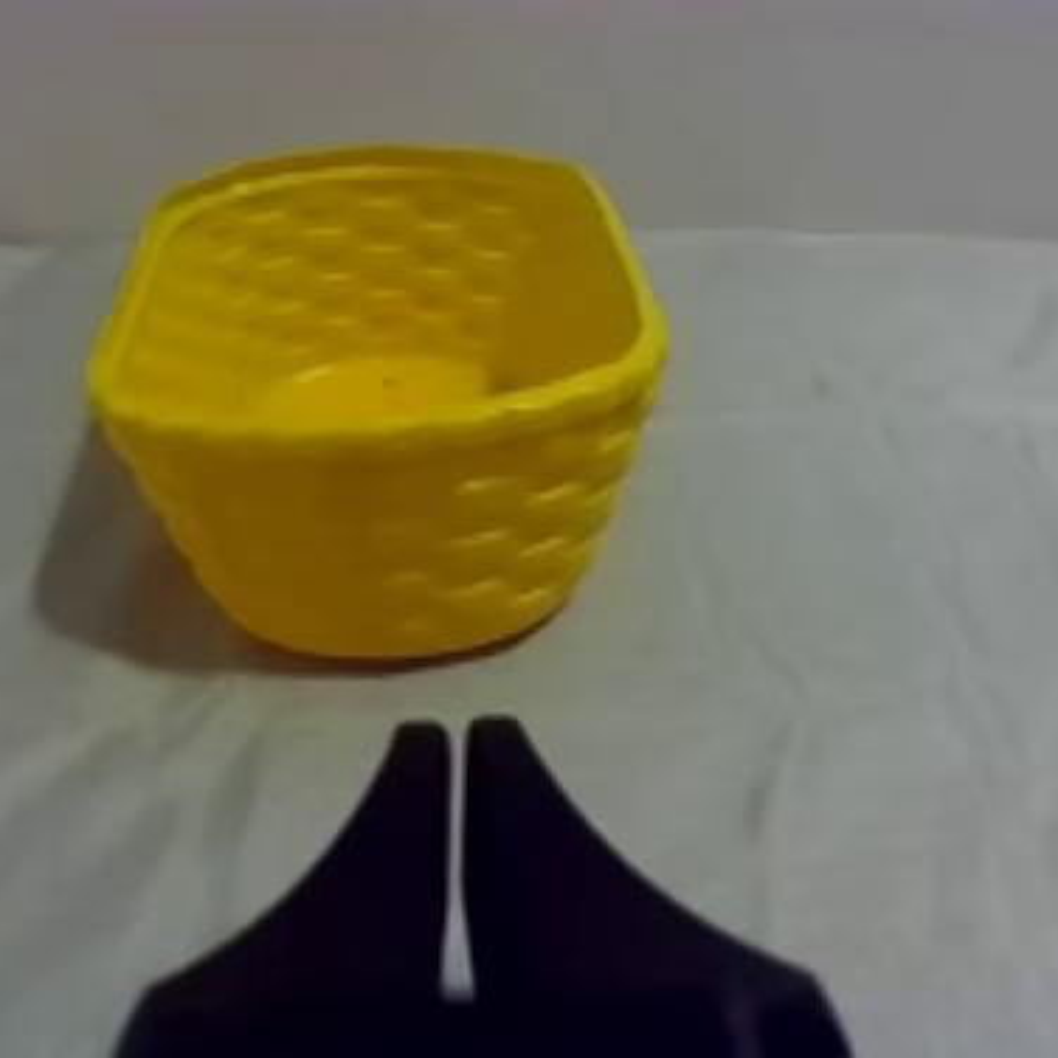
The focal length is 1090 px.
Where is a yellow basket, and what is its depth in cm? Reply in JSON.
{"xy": [378, 358], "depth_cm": 54.0}
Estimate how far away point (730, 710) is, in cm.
36.7
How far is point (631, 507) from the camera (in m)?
0.456
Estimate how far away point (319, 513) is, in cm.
32.4
